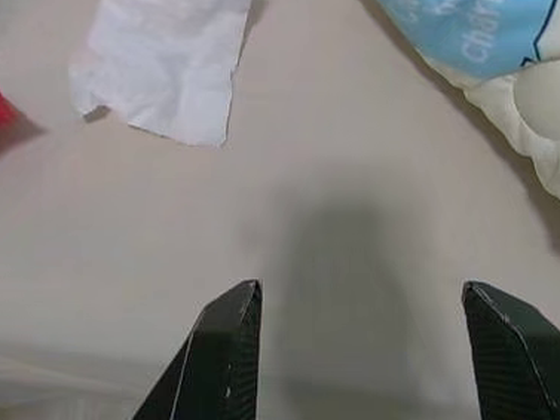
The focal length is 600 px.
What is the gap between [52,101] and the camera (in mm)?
316

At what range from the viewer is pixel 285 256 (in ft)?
0.940

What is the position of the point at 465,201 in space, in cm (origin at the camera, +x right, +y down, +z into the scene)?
(8.8, -0.4, 28.0)

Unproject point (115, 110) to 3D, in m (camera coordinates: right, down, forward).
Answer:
(-0.083, -0.050, 0.312)

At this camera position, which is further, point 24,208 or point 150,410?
point 24,208

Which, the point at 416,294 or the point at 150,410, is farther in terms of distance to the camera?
the point at 416,294

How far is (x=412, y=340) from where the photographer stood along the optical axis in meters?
0.271

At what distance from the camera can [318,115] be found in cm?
30.0

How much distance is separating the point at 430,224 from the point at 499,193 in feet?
0.118

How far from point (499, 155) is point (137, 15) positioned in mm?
193

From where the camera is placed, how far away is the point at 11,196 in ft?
1.023

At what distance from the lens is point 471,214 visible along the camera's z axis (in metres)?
0.278

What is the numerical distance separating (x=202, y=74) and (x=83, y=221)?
9.4 cm

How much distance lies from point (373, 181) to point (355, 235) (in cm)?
2.7

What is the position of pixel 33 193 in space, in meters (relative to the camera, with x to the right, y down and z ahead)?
(-0.124, -0.008, 0.311)

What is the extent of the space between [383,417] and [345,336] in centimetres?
4.1

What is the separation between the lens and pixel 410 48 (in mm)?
301

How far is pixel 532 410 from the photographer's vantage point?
7.8cm

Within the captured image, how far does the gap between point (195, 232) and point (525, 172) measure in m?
0.160

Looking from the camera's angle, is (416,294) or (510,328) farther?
(416,294)

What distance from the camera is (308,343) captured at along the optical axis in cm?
27.7
